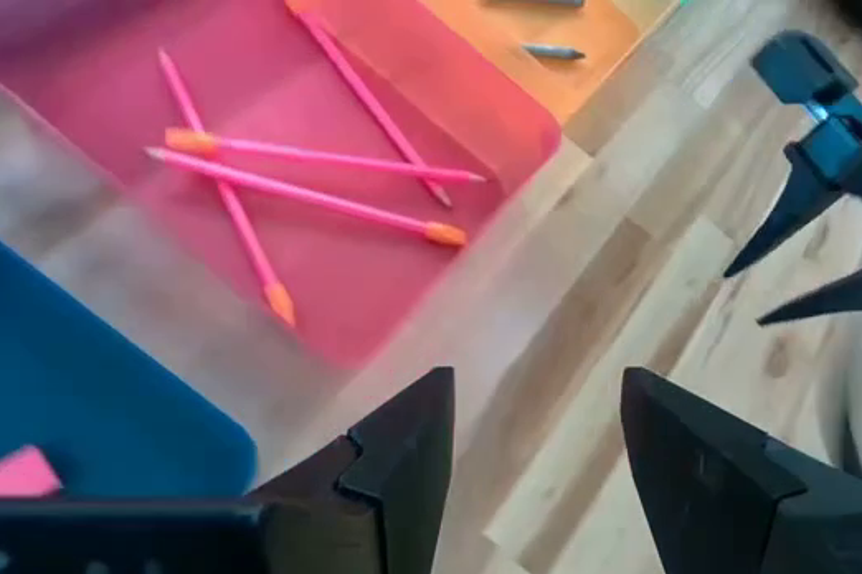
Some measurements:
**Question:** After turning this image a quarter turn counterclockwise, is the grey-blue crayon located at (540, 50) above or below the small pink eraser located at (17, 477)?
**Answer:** Above

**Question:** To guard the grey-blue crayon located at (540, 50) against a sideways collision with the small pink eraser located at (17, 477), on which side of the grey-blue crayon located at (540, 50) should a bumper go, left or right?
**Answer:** Left

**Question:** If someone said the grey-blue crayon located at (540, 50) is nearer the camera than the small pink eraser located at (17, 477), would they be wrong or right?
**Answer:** Wrong

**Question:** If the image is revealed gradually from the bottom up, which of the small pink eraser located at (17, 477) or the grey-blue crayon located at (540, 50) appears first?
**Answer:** The small pink eraser

